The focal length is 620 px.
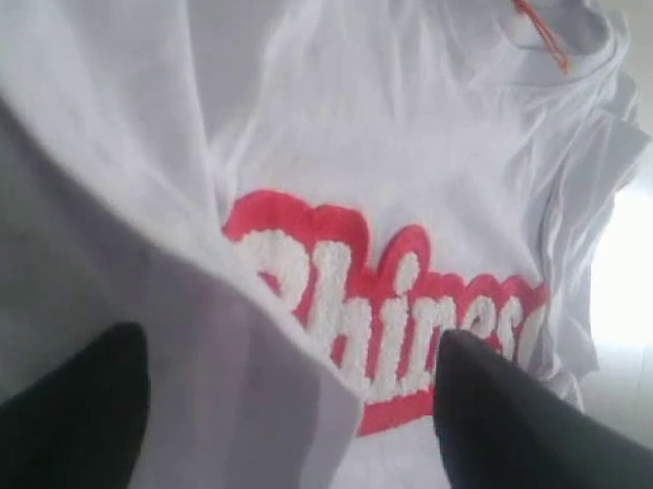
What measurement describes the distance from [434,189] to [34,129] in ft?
0.574

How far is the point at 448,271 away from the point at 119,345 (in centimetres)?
19.2

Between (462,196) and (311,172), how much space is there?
0.368 feet

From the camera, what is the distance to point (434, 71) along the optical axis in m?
0.231

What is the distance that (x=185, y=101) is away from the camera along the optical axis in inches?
5.48

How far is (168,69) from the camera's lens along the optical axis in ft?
0.437

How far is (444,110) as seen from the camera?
244 millimetres

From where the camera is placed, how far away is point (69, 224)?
0.123 meters

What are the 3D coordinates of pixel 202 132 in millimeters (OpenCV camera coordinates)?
(-29, -26, 145)

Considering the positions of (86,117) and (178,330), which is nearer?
(86,117)

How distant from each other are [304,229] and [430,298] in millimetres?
98

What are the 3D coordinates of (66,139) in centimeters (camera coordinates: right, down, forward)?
(-4.9, -2.0, 11.6)

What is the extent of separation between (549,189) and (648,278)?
0.361 m

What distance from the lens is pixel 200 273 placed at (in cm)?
14.5

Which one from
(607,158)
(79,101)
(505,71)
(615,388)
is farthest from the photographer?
(615,388)

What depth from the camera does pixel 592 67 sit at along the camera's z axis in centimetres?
30.0

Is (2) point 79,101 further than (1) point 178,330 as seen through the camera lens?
No

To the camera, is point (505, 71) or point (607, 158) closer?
point (505, 71)

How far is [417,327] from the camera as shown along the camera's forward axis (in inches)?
10.50

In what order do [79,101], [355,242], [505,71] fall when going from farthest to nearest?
[505,71] → [355,242] → [79,101]

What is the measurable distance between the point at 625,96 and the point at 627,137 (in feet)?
0.119

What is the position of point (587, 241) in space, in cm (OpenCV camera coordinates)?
(17.0, -0.2, 41.3)

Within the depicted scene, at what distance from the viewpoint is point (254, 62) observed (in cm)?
15.4
